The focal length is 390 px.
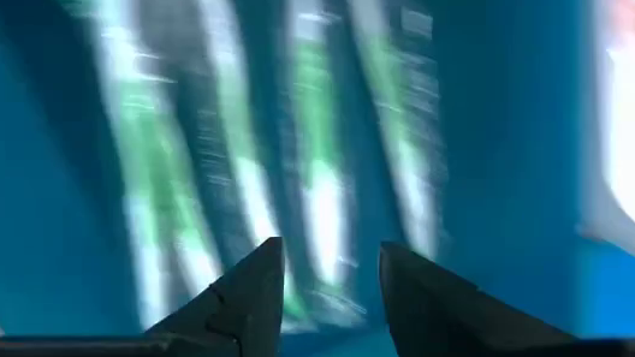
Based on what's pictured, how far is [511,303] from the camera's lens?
0.24m

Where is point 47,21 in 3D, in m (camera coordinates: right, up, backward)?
(-0.092, 0.054, -0.129)

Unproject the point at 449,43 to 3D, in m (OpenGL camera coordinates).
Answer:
(0.056, 0.058, -0.172)

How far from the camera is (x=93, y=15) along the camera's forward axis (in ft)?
0.43

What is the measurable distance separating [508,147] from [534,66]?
0.04 m

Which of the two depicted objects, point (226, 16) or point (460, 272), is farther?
point (460, 272)

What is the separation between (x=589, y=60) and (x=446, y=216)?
104 mm

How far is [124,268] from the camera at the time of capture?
0.16m

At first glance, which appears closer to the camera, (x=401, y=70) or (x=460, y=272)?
(x=401, y=70)

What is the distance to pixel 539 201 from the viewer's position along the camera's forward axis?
217 mm

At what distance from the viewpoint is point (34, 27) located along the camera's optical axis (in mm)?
128

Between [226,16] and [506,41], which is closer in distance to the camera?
[226,16]

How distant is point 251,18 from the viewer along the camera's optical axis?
0.481 ft

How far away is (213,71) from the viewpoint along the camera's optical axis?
0.14m

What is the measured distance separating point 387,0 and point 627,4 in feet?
0.41

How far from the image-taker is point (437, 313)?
73 mm

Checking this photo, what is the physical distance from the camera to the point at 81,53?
134mm

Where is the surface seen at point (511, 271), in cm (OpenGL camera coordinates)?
(11.1, -5.3, -22.8)

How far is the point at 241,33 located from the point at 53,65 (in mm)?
68

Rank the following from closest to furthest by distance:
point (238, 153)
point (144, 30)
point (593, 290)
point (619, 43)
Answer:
1. point (144, 30)
2. point (238, 153)
3. point (619, 43)
4. point (593, 290)

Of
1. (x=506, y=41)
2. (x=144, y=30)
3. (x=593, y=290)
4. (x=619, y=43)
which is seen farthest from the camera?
(x=593, y=290)

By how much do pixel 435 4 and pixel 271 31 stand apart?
0.07 metres

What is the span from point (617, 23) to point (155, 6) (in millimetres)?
213
